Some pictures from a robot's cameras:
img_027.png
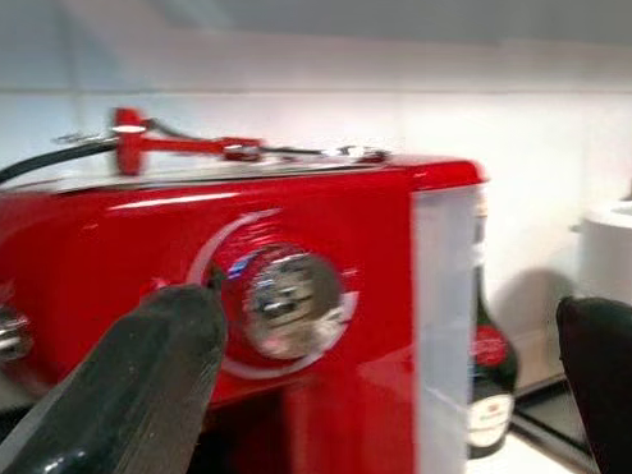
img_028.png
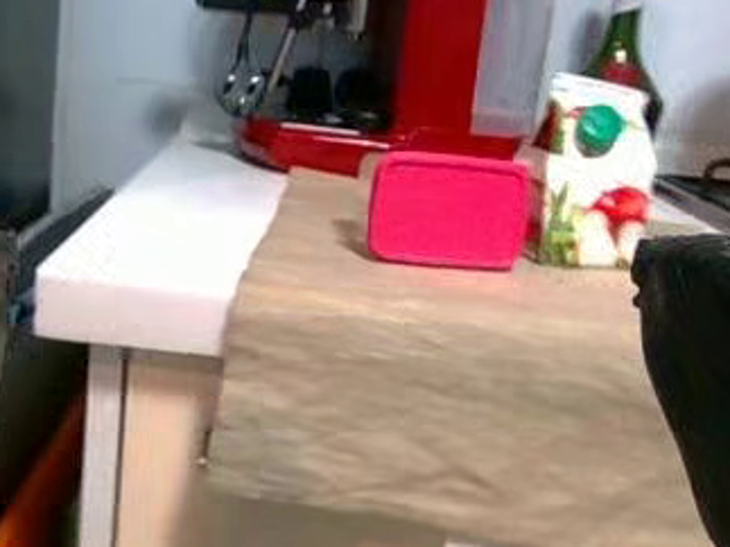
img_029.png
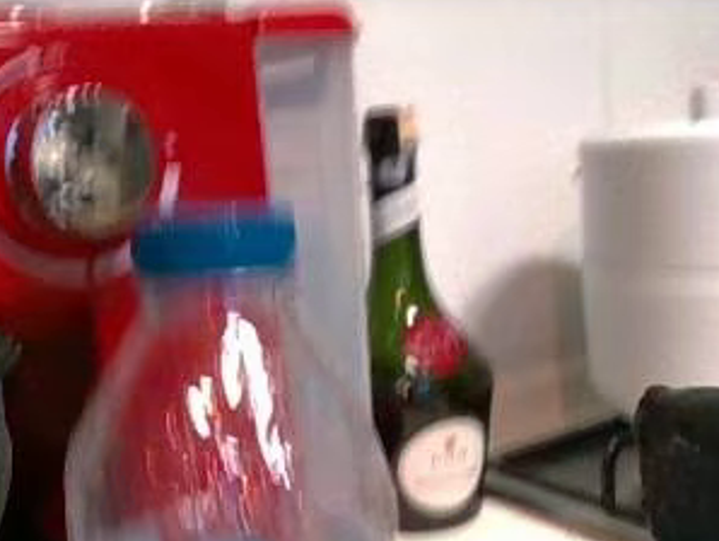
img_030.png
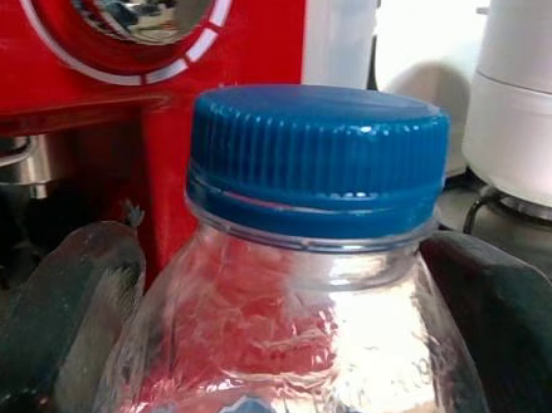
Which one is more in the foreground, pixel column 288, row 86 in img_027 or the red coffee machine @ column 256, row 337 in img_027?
the red coffee machine @ column 256, row 337 in img_027
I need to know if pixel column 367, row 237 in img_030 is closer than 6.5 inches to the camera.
yes
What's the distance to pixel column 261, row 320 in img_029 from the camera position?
around 6.7 inches
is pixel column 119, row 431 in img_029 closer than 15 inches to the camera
yes
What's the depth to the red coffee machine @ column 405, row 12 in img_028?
around 29.5 inches
